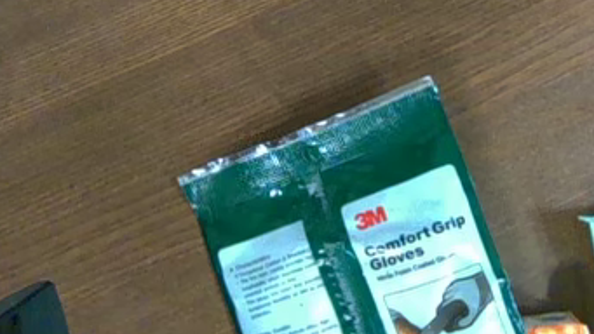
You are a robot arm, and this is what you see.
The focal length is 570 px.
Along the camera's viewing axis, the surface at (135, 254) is 0.315 metres out.
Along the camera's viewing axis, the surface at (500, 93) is 0.301 metres out.
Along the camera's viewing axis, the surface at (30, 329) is 0.091 metres out.
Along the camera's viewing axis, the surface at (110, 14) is 0.322 metres out.
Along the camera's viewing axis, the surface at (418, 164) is 0.272 metres out.
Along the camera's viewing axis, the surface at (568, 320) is 0.272 metres out.
